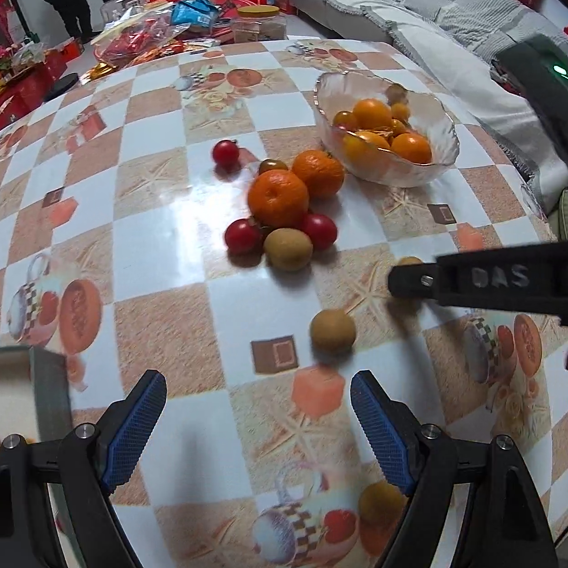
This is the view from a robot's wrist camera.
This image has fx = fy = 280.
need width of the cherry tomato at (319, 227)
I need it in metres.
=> 0.024
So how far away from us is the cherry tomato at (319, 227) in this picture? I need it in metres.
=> 0.161
